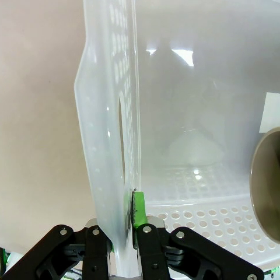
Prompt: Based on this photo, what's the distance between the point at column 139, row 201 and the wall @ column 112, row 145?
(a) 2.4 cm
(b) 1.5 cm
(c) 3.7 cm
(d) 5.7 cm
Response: (d)

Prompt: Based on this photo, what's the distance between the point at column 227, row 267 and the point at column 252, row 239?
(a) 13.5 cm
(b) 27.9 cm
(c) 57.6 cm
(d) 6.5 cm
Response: (a)

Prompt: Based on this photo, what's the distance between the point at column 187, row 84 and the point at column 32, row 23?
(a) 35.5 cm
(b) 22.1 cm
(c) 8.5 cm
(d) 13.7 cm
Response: (d)

